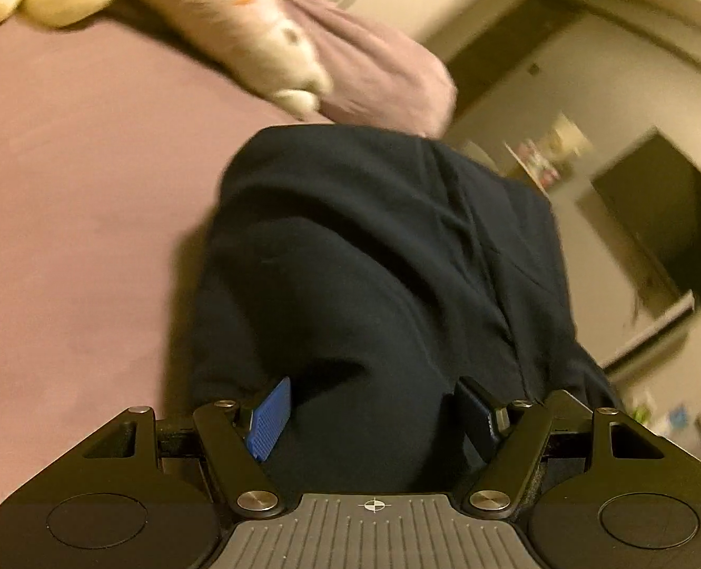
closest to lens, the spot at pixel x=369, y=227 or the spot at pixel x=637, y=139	The spot at pixel x=369, y=227
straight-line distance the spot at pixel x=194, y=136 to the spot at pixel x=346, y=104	42 cm
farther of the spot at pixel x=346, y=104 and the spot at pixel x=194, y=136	The spot at pixel x=346, y=104
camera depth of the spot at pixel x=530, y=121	249 cm
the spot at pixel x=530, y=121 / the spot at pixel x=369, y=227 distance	291 cm
